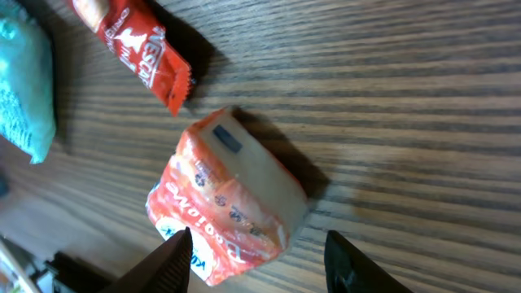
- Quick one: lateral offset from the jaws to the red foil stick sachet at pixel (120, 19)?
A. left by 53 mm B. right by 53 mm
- A
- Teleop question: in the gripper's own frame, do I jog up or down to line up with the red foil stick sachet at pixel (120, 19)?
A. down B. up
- B
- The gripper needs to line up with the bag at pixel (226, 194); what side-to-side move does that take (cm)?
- Left by 1.0 cm
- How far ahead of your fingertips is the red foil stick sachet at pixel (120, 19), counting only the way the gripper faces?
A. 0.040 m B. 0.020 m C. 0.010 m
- A
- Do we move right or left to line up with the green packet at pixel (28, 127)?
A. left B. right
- A
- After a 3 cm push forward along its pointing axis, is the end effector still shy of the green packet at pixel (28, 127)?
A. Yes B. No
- A
